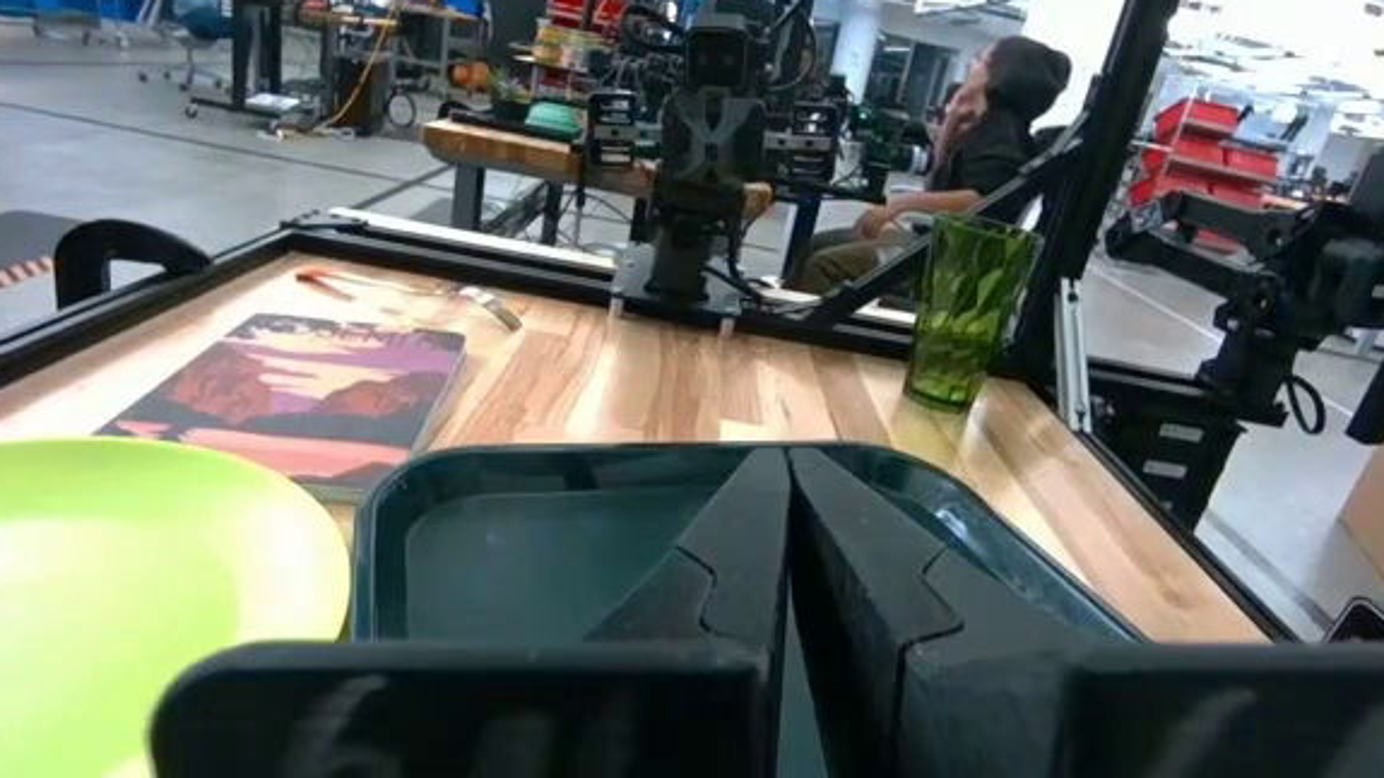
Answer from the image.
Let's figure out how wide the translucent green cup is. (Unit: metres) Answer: approximately 0.07 meters
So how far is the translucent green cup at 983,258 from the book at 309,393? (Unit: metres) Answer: approximately 0.51 meters
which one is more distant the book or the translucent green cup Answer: the translucent green cup
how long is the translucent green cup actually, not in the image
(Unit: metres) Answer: approximately 0.16 meters
